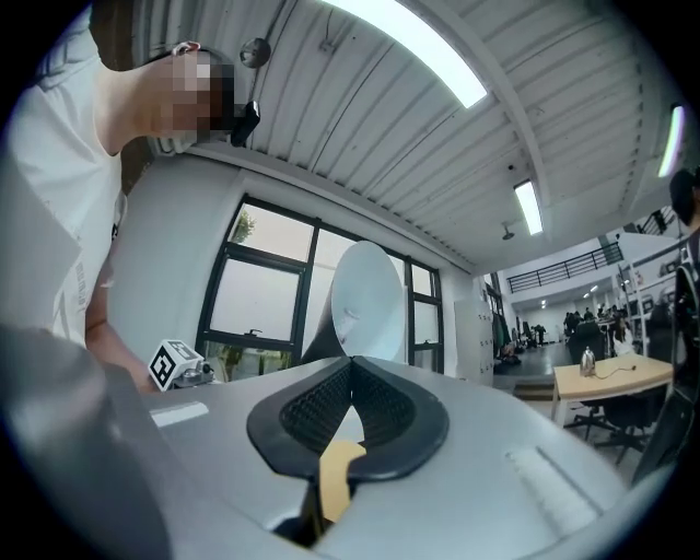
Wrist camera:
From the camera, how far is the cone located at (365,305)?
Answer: 0.18m
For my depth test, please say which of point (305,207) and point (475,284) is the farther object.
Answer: point (475,284)
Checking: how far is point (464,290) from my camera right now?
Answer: 3.17m
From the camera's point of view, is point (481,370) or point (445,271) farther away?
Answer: point (445,271)
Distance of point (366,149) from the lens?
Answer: 1.40m
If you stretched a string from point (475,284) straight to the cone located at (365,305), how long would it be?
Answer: 4.63m
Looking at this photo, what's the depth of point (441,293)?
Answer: 3.04m
